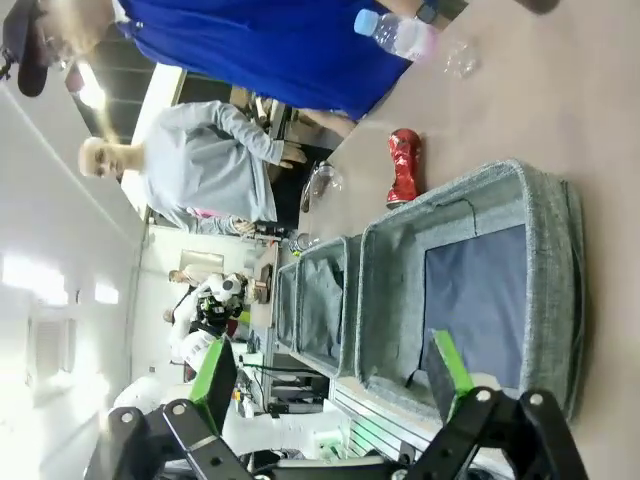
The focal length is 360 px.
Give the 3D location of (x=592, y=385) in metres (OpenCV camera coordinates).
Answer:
(0.222, 0.113, 0.219)

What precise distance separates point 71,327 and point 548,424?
12.719 ft

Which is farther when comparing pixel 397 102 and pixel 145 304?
pixel 145 304

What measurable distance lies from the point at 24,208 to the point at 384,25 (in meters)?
2.766

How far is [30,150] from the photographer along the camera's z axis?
1.965 metres

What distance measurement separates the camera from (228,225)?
1.513 m

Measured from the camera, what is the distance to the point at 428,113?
526mm

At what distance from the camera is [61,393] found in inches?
103.87

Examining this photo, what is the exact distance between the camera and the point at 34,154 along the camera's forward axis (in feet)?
6.646

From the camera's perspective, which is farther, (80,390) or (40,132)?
(80,390)

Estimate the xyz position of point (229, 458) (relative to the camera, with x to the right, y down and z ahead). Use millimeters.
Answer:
(-22, 52, 76)

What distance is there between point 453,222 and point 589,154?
0.627 ft

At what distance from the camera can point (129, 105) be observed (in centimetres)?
483.0

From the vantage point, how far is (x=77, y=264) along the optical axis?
118.91 inches

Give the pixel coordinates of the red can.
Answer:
(405, 165)

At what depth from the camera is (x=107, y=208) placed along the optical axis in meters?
3.615

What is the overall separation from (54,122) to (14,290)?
1336mm

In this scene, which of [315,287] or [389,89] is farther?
[315,287]
